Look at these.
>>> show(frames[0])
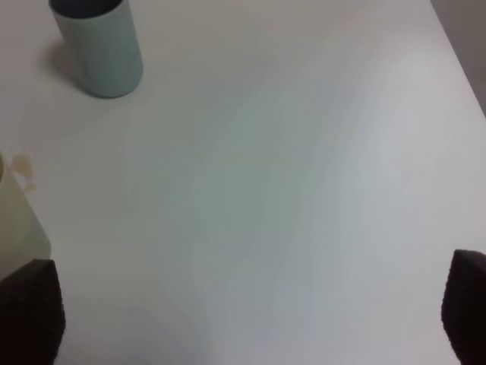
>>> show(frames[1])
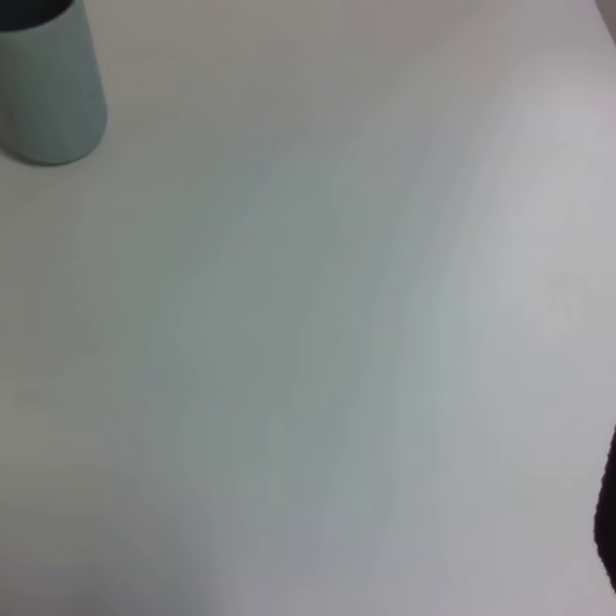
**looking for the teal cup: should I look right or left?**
Left.

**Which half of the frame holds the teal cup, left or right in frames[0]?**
Left.

